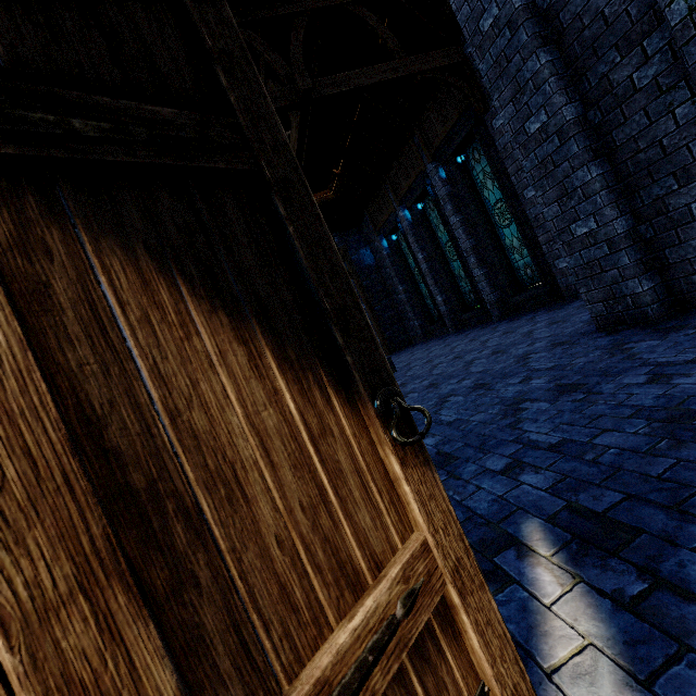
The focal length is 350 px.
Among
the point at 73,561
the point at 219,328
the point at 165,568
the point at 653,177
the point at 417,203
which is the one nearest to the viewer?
the point at 73,561

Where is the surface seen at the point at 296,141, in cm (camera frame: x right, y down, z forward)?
(-134, -533, 901)

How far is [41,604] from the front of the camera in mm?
438

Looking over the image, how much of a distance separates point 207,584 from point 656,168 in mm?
5402

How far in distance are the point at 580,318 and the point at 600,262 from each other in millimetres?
2242

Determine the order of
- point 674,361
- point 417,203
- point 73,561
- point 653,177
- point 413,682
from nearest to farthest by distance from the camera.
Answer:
point 73,561
point 413,682
point 674,361
point 653,177
point 417,203

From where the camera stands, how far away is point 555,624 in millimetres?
1286

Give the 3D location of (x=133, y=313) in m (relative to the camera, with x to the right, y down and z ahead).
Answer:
(-0.39, -0.06, 0.63)

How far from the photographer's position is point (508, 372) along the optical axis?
494 cm

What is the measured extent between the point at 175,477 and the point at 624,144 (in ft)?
18.0

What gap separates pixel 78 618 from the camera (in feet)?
1.49

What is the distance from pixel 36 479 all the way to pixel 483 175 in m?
12.2

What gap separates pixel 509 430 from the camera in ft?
10.1

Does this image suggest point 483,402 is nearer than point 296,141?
Yes

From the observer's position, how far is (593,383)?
3273 mm

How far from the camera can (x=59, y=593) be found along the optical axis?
1.48 feet

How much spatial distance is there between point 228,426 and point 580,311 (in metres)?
8.09

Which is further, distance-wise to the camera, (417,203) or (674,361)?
(417,203)

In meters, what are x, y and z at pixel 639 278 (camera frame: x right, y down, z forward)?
(3.50, -0.83, 4.18)

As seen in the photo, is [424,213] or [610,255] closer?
[610,255]

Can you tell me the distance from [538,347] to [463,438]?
3125 mm

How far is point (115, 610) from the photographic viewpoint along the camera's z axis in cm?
48

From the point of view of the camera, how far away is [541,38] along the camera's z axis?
4180 mm
